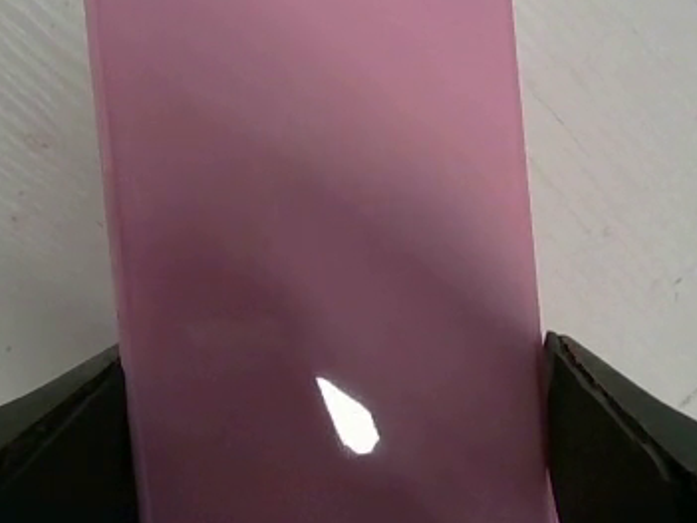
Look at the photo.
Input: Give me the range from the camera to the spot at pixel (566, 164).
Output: 22.7 cm.
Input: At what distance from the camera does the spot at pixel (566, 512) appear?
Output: 12.7 cm.
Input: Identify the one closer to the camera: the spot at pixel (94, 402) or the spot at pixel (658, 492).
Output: The spot at pixel (658, 492).
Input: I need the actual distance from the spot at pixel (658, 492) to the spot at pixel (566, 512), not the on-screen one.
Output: 4.5 cm.
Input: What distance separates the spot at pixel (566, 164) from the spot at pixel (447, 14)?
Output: 11.9 cm.
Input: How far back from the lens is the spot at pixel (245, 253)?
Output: 11.7 cm.
